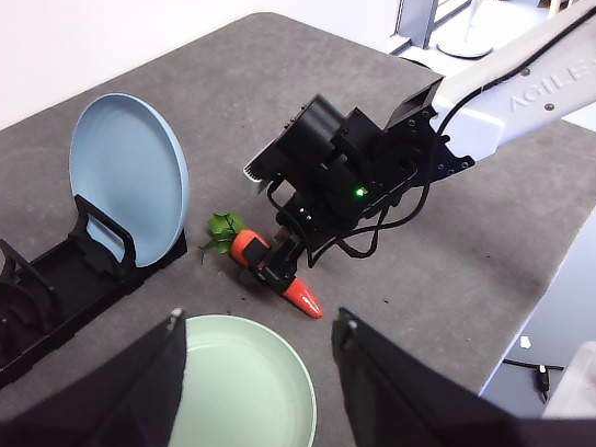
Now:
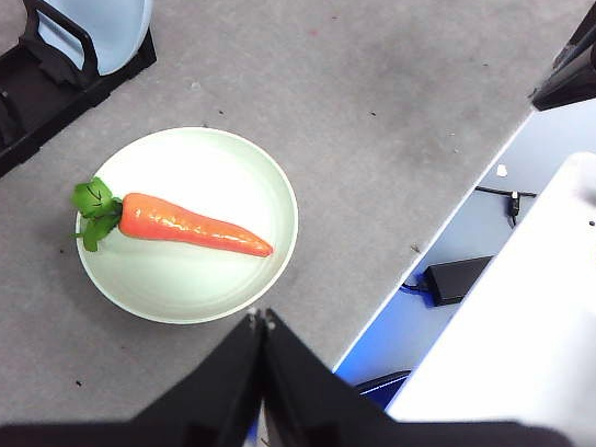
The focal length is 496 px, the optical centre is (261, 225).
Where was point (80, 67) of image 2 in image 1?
[120, 260]
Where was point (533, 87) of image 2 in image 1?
[536, 278]
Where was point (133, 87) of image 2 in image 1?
[165, 275]
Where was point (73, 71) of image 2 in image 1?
[113, 264]
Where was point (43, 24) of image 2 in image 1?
[91, 223]
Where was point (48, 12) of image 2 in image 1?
[97, 215]
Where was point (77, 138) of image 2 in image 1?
[109, 324]
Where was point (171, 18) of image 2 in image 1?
[202, 215]
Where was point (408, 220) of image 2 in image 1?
hidden
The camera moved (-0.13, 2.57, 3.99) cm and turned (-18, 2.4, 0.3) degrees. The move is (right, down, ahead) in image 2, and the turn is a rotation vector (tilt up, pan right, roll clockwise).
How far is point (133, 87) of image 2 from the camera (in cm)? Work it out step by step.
In image 1: (165, 275)
Lens distortion: small
Corrected for the turn = (165, 275) rotated by (18, -2.4, -0.3) degrees = (141, 118)
Shift in y = 118 - 87 = 31 px
Pixels from centre = 118 - 225 = -107 px
Depth = (focal length * move down - pixels from centre * move ahead) / shift = (496 * 2.57 - (-107) * 3.99) / 31 = (1274.72 - (-426.93)) / 31 = 1701.65 / 31 = 54.9 cm
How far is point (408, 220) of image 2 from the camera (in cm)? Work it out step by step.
In image 1: hidden, so can't triangulate
Estimated depth: about 48.4 cm
